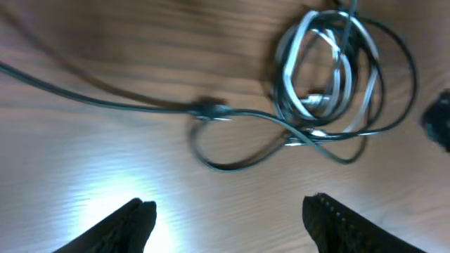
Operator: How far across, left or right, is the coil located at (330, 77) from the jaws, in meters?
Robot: 0.119 m right.
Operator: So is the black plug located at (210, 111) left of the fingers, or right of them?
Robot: Left, that's it.
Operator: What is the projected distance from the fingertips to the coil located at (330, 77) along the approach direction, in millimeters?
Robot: Looks like 187 mm.
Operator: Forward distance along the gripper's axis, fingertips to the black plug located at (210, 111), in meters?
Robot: Approx. 0.113 m.
